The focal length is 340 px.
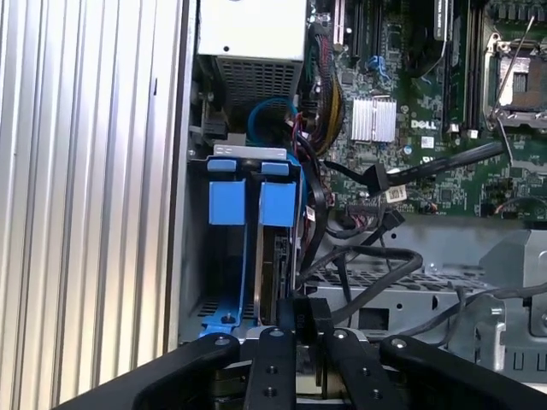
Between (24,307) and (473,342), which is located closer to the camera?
(473,342)

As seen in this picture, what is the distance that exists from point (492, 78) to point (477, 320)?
25.7 cm

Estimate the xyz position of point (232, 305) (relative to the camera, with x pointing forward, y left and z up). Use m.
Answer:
(0.272, 0.034, -0.078)

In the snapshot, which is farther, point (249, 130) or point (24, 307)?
point (24, 307)

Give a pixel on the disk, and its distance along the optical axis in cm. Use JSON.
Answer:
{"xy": [272, 266], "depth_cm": 20.8}

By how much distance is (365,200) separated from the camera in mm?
341

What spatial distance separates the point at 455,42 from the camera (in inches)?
12.85

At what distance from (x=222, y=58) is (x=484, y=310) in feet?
0.754

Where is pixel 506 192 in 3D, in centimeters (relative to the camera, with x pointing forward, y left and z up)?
(34.3, -23.8, 1.7)

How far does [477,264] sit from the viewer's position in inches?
14.11

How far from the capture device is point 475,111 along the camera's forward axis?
33.8cm

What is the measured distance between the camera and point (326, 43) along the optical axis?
269 mm

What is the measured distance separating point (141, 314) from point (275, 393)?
309mm

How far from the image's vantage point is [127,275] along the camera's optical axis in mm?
351

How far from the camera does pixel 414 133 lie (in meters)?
0.343

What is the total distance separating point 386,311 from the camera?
0.873 feet

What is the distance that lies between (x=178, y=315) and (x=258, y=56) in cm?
15.5

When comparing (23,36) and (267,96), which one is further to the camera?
(23,36)
